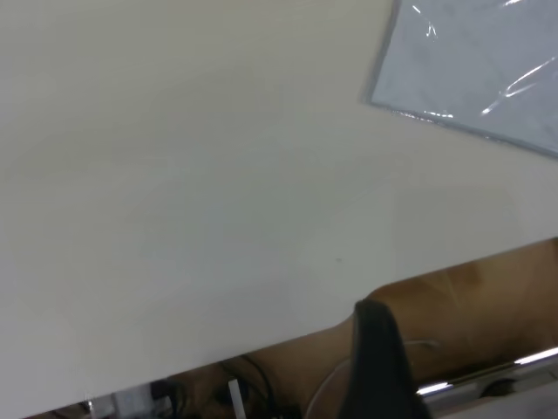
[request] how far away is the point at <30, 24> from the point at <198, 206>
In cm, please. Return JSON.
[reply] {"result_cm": 26.5}
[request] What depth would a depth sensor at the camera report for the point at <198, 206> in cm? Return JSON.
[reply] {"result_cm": 52.6}
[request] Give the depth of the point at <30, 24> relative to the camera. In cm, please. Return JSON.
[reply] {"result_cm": 56.4}
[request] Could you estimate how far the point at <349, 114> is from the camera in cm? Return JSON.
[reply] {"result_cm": 54.4}
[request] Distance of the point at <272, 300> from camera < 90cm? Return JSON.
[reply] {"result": true}
